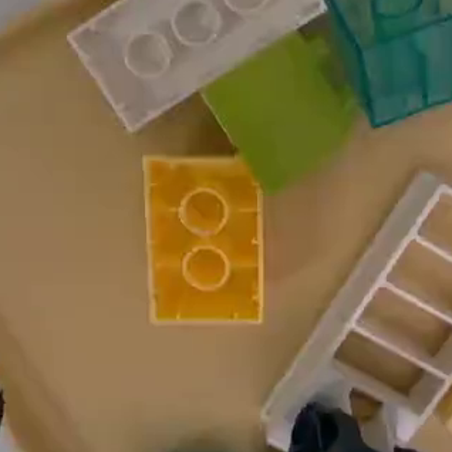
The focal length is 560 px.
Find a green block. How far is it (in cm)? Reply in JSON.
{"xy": [277, 114], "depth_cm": 14.3}
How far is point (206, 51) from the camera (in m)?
0.154
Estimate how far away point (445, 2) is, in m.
0.146
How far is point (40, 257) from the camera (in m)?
0.182
